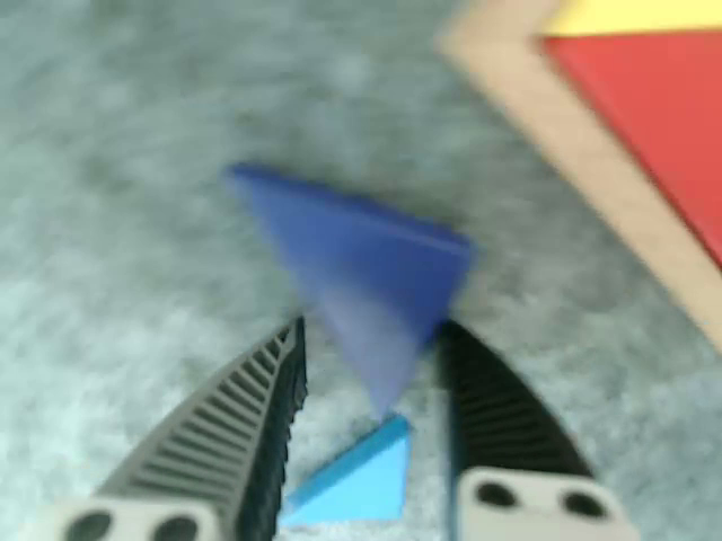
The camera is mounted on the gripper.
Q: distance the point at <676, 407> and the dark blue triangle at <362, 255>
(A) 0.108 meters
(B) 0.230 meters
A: (A) 0.108 meters
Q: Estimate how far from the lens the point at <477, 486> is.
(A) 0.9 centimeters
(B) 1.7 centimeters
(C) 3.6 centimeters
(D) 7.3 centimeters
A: (D) 7.3 centimeters
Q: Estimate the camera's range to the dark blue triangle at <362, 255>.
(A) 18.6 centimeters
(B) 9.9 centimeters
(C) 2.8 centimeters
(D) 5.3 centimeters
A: (B) 9.9 centimeters
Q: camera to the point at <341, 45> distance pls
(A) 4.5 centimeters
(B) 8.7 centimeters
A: (B) 8.7 centimeters
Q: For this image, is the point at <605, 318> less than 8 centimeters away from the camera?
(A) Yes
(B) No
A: (B) No
